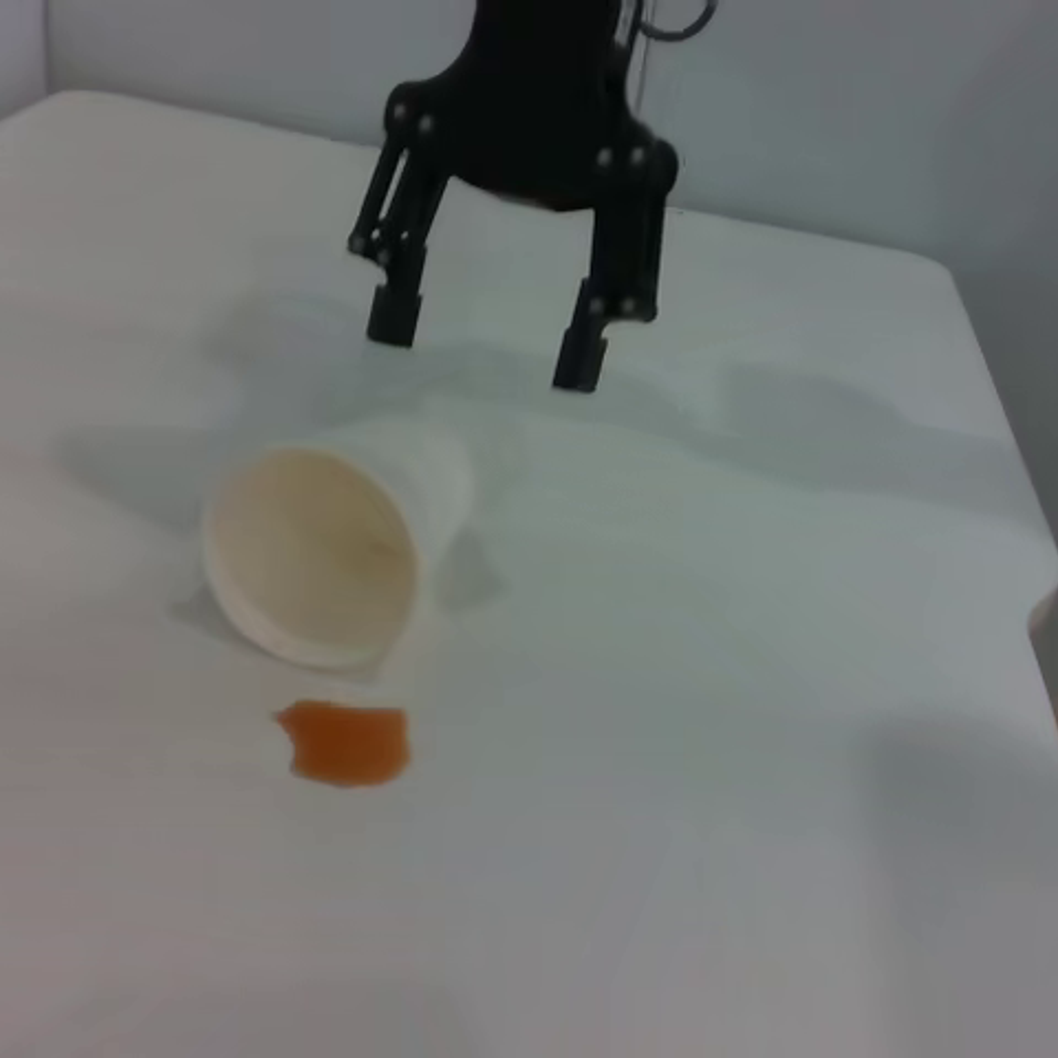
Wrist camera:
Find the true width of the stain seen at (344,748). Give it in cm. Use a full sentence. Side to side, the width of the stain seen at (344,748) is about 3 cm.
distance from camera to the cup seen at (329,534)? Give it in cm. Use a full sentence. From the lens, the cup seen at (329,534) is about 41 cm away.
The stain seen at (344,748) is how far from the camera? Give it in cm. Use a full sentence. From where the picture was taken, the stain seen at (344,748) is about 39 cm away.
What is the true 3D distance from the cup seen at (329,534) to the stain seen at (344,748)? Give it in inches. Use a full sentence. Measured in 3D, the distance from the cup seen at (329,534) to the stain seen at (344,748) is 3 in.
